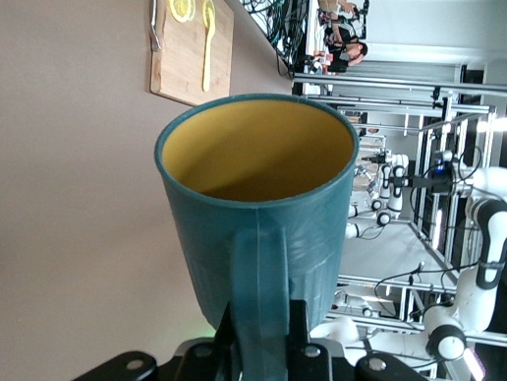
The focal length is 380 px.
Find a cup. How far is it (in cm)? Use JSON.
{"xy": [258, 213], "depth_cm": 12.2}
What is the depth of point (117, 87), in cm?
50.8
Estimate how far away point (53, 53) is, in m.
0.40
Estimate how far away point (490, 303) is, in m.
1.16
